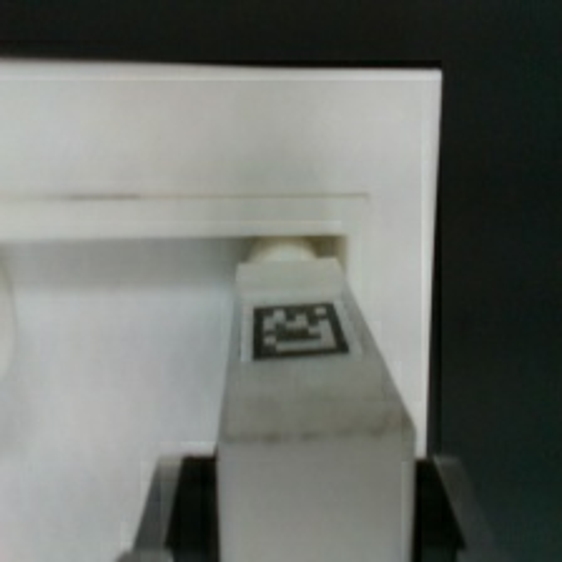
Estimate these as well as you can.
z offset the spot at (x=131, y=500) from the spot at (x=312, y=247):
0.031 m
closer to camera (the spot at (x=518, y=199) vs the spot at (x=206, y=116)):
the spot at (x=206, y=116)
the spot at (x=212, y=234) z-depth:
0.121 m
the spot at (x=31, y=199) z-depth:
0.118 m
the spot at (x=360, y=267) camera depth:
0.124 m
